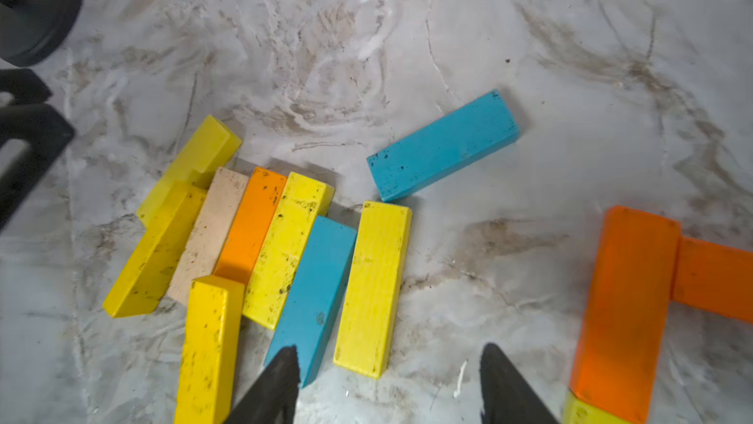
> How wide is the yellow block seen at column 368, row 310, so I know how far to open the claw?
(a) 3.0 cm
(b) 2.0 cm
a
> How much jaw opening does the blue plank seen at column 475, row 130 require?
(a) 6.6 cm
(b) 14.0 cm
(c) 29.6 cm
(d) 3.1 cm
d
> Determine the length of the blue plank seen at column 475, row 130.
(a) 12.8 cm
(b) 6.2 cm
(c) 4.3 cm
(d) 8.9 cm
d
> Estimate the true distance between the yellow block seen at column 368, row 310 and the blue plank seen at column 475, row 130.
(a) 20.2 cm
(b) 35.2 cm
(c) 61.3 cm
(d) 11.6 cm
d
